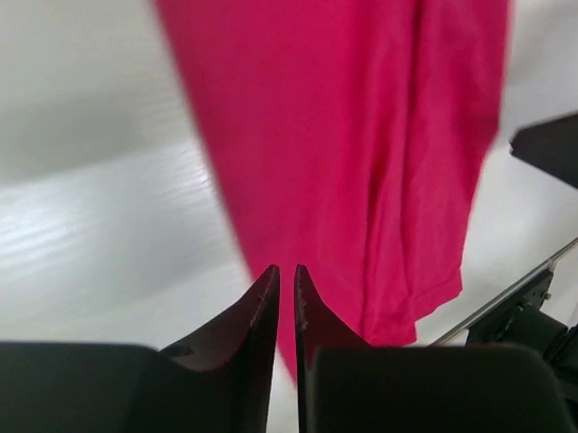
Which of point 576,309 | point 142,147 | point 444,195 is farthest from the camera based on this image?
point 576,309

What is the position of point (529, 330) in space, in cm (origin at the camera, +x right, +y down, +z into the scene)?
(29.7, 14.0, 49.4)

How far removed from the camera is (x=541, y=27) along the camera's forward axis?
0.315 meters

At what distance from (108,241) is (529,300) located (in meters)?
0.545

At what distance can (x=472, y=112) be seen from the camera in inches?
12.03

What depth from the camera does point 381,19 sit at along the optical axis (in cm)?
21.7

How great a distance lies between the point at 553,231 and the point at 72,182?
0.560m

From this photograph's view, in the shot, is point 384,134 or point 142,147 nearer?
point 142,147

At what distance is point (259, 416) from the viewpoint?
9.5cm

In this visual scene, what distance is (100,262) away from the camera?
186 millimetres

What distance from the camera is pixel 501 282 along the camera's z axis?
0.486 meters

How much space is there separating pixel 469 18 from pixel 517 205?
0.234 meters

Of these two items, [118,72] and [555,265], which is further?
[555,265]

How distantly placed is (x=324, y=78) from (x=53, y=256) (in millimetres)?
150

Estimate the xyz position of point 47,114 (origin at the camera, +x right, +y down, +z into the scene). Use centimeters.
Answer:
(-8.7, -3.7, 15.1)

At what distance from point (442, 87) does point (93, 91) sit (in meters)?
0.210

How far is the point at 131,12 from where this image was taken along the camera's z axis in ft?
0.505

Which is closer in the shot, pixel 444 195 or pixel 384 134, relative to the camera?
pixel 384 134

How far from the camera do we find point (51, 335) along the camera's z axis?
7.31 inches

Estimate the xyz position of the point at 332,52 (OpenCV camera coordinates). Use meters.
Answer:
(0.022, -0.083, 0.210)

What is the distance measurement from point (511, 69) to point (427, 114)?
0.104m

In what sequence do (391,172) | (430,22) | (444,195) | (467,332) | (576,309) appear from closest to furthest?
(430,22) < (391,172) < (444,195) < (467,332) < (576,309)

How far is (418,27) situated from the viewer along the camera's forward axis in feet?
0.782
